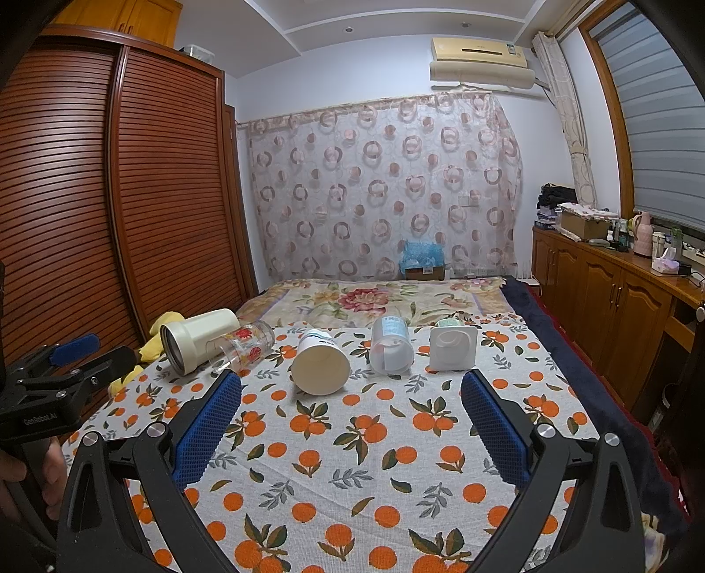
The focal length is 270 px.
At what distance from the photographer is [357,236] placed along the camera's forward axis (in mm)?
2241

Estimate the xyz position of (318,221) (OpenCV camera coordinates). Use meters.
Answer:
(-0.276, -0.647, 2.253)

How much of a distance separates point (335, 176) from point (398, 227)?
0.68 metres

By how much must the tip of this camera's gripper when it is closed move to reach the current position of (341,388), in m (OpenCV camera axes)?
(-0.014, 0.082, 0.208)

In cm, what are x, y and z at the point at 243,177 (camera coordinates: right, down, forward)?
(-98.4, -109.1, 216.4)

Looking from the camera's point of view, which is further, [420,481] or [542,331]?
[542,331]

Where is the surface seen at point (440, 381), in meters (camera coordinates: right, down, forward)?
(0.115, 0.108, 0.323)

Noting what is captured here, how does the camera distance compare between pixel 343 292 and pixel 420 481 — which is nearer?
pixel 420 481

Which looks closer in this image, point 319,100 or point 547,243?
point 547,243

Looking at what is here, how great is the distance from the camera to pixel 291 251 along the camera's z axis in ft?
7.85

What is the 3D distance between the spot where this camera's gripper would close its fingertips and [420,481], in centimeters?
15.4

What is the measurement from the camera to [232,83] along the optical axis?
6.115 ft

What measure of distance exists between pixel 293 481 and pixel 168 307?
101.6 centimetres

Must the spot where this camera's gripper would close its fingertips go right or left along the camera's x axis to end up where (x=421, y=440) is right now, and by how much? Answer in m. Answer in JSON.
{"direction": "right", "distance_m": 0.070}

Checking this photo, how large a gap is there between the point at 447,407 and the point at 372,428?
8.9cm

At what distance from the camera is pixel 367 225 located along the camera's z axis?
86.28 inches

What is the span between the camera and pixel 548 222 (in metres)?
1.67

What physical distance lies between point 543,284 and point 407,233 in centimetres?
121.2

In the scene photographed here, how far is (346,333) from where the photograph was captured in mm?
480

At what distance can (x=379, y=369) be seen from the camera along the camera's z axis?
352mm

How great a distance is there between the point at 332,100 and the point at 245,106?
2.895 feet

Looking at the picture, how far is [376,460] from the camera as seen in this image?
0.22 meters

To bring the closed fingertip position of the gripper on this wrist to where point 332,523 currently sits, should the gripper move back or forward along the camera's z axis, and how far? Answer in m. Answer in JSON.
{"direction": "forward", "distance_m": 0.033}

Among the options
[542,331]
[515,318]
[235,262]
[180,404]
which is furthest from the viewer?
[235,262]

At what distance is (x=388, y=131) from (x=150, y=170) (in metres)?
1.77

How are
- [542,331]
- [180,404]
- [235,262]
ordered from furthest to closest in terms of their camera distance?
1. [235,262]
2. [542,331]
3. [180,404]

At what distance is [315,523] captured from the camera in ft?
0.53
